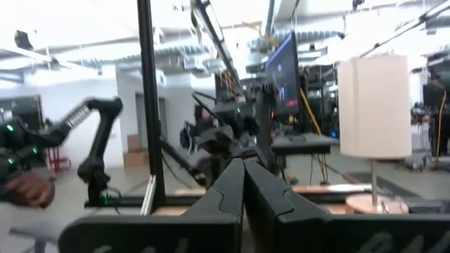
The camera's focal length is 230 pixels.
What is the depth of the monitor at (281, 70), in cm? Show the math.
Physical size ≈ 37.7 cm
Endpoints: (280, 44), (285, 112)
Size in pixels = √((285 - 280)² + (112 - 44)²) = 68 px
Distance from the camera = focal length × physical size / size in pixels = 230 × 37.7 / 68 = 127.5 cm
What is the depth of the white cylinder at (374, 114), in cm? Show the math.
Physical size ≈ 23.9 cm
Endpoints: (372, 56), (376, 158)
Size in pixels = √((376 - 372)² + (158 - 56)²) = 102 px
Distance from the camera = focal length × physical size / size in pixels = 230 × 23.9 / 102 = 53.9 cm
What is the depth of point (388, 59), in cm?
50.9
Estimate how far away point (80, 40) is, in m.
4.371
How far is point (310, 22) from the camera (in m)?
4.024
